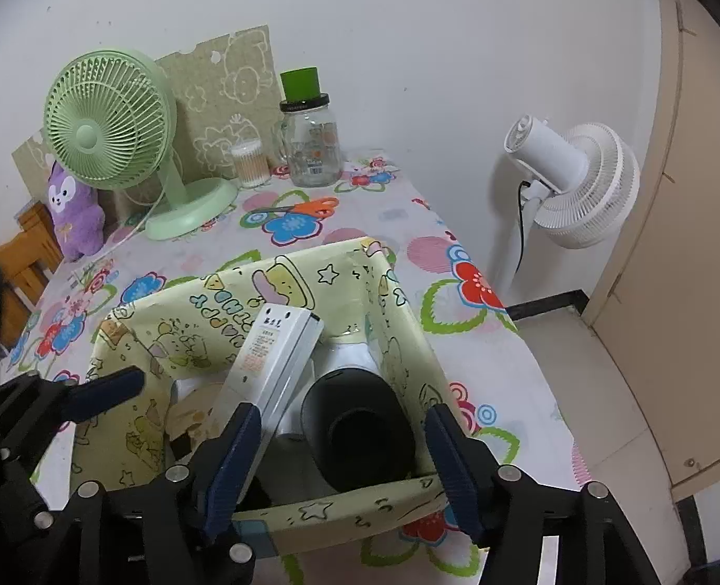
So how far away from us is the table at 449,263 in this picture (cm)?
32.7 cm
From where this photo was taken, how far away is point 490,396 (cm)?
21.9 cm
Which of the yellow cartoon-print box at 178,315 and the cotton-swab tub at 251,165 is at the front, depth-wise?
the yellow cartoon-print box
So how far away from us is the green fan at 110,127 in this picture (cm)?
25.9 cm
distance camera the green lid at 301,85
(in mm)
372 mm
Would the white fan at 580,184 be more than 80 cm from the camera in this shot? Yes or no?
no
